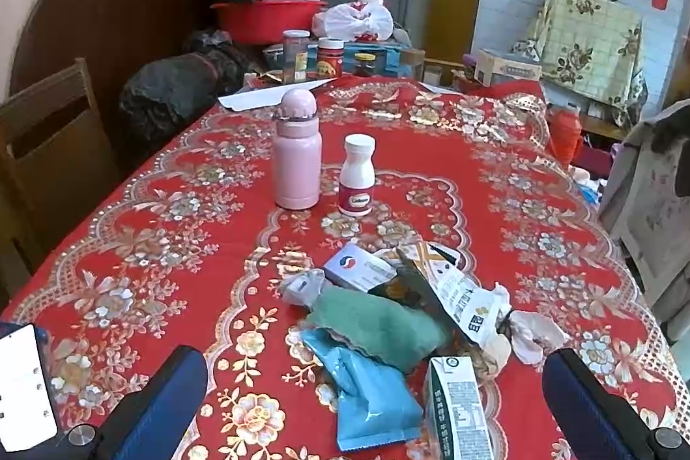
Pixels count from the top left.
The white pill bottle at (356,176) is fixed in place. Closer to the camera or farther from it: which way does the green cloth at (374,322) have to go to reach it? farther
Does the pink flask at (296,158) have to move farther from or closer to the camera to get to the green cloth at (374,322)? closer
Measured from the blue pouch at (371,397), is the white pill bottle at (356,176) up or down in the camera frame? up
In the image, is the green cloth at (374,322) down or up with respect to the blue pouch at (371,397)? up
